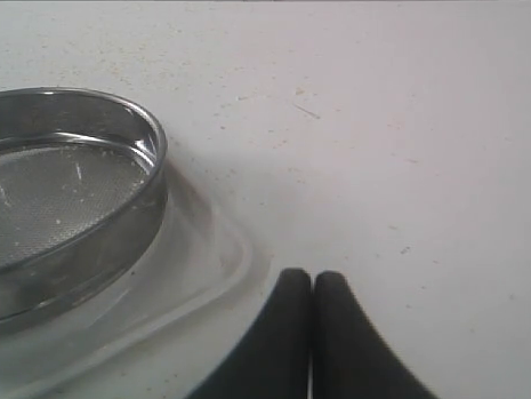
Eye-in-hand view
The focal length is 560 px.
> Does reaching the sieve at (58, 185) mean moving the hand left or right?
left
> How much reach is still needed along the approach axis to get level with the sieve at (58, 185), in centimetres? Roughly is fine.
27
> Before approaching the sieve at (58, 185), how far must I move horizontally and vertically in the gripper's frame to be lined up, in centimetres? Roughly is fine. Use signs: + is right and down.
(-18, 8)
